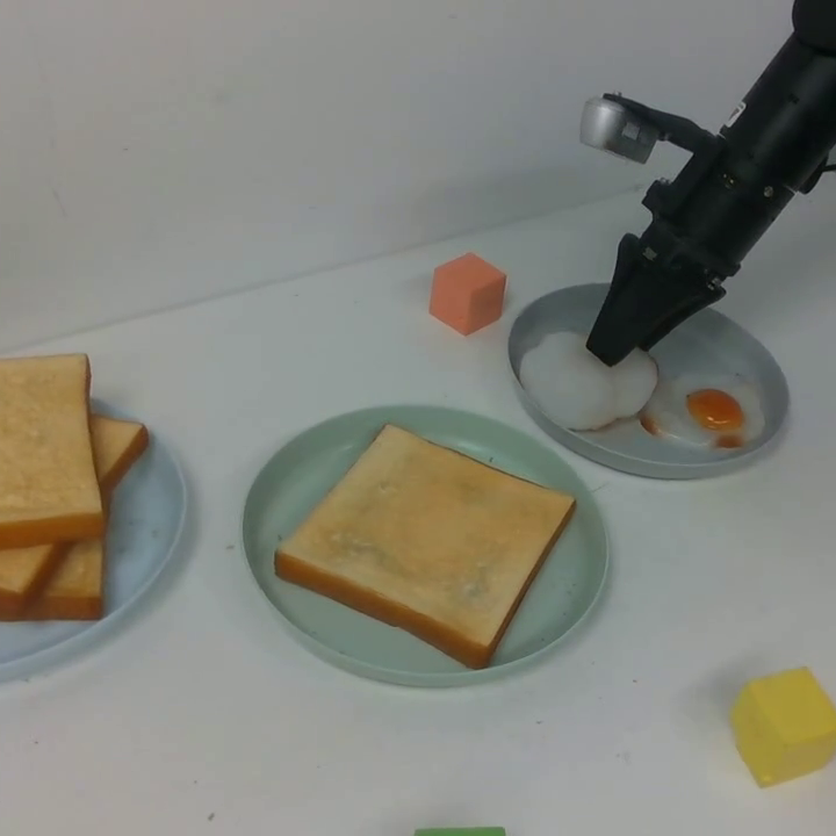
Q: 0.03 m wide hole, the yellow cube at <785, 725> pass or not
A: Nope
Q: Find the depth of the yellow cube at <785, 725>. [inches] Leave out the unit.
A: 18.6
